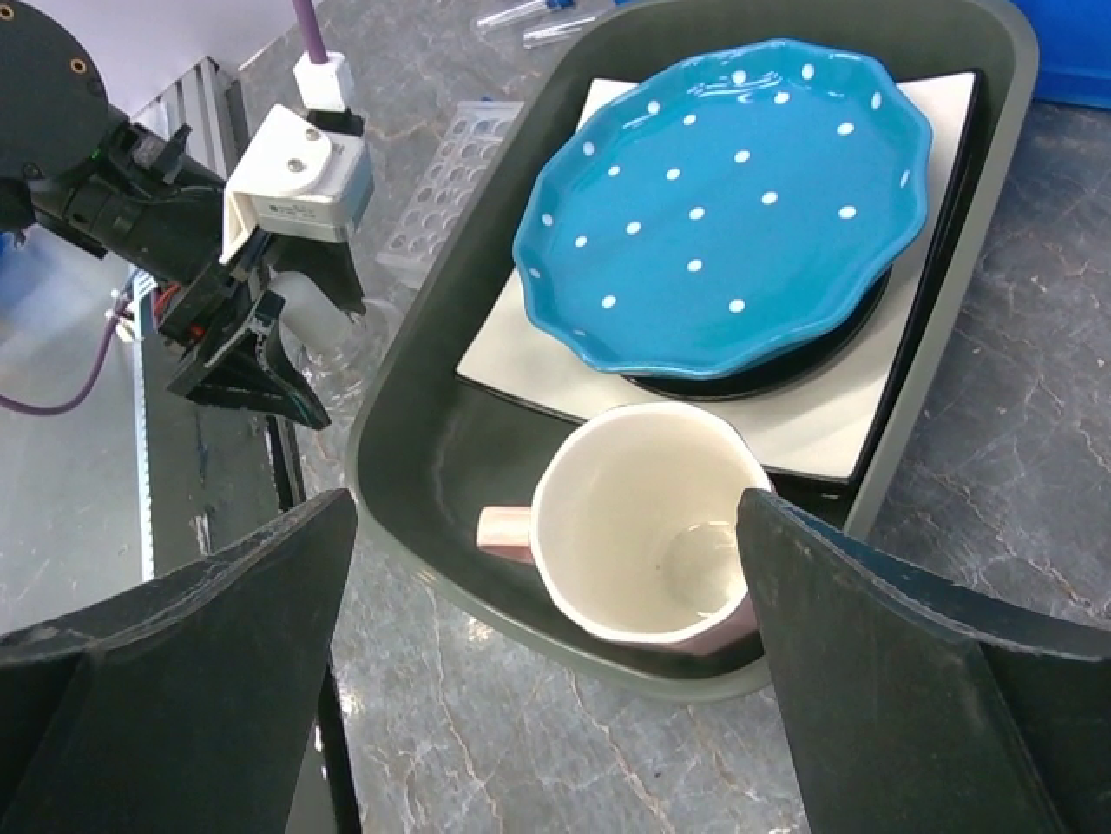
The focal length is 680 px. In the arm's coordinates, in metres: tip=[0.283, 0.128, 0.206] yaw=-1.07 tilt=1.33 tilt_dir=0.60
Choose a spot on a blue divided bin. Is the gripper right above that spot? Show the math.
Blue divided bin: pixel (1066, 35)
Going straight down, the gripper lands at: (703, 624)
Error right in the picture ≈ 0.195 m
Error up in the picture ≈ 0.237 m
Picture right, in the arm's axes = (cos(yaw), sin(yaw)) = (cos(-1.07), sin(-1.07)) = (0.480, -0.877)
Picture up, in the arm's axes = (-sin(yaw), cos(yaw)) = (0.877, 0.480)
Move = error right · picture right + error up · picture up = 0.195 · (0.480, -0.877) + 0.237 · (0.877, 0.480) = (0.301, -0.057) m
New position = tip + move = (0.283, 0.128) + (0.301, -0.057) = (0.584, 0.071) m
Length of the move = √(0.301² + (-0.057)²) = 0.306 m
Lined up (within 0.02 m)? 0.306 ≥ 0.02, so no
